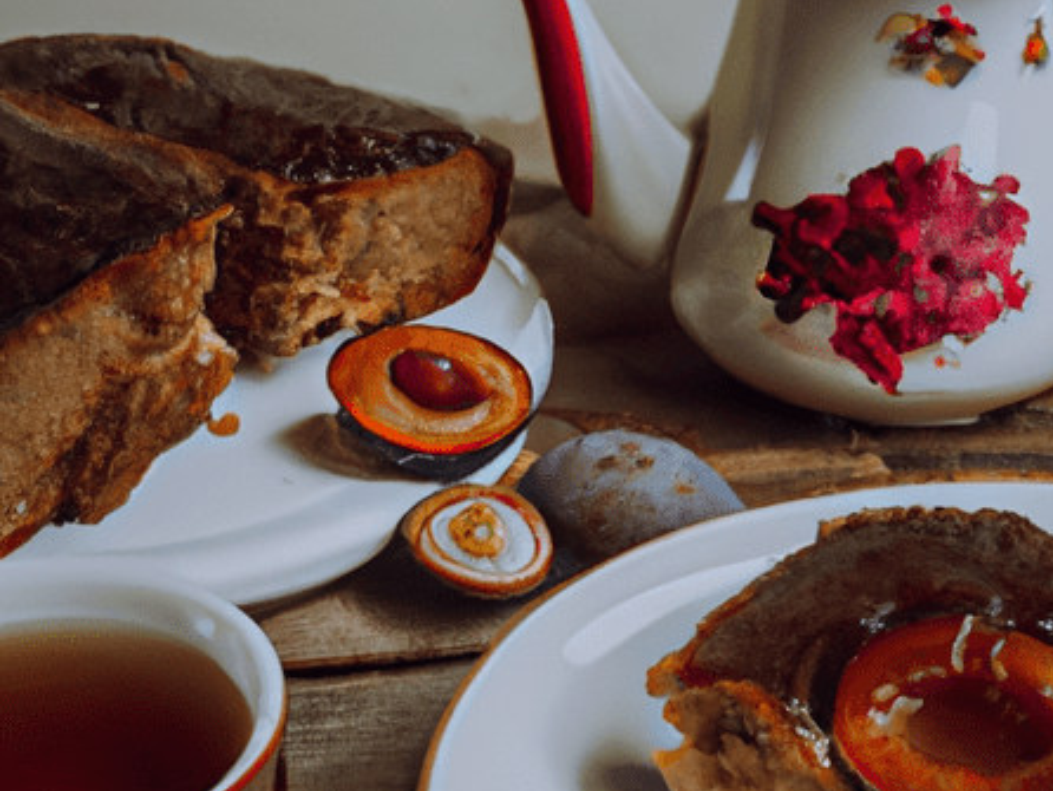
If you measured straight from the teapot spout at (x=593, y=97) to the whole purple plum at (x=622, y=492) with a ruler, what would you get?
roughly 10.0 cm
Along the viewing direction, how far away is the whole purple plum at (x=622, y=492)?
It's about 46.6 cm away.
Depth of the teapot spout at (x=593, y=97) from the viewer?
I'd estimate 50.4 cm.
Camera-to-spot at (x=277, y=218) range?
About 49.9 cm.
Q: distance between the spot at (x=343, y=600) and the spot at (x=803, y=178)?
My estimate is 14.5 cm.
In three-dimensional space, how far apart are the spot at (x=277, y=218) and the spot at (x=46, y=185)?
The distance is about 6.1 cm.
